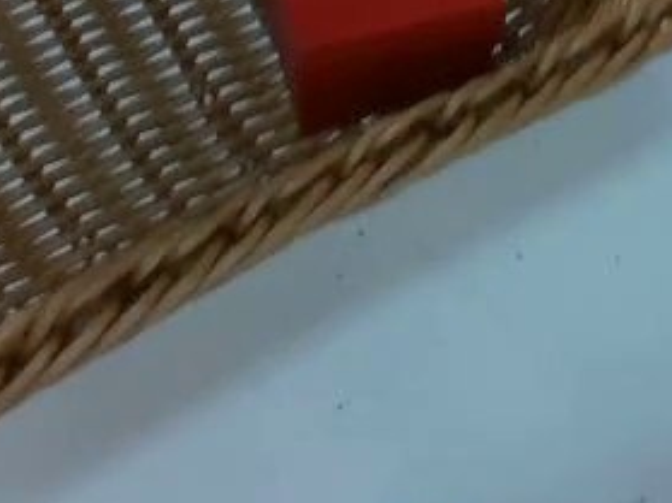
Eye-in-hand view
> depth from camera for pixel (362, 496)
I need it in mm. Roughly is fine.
Approx. 468 millimeters
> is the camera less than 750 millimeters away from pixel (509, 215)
Yes
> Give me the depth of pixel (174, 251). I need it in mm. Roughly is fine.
Approx. 332 millimeters
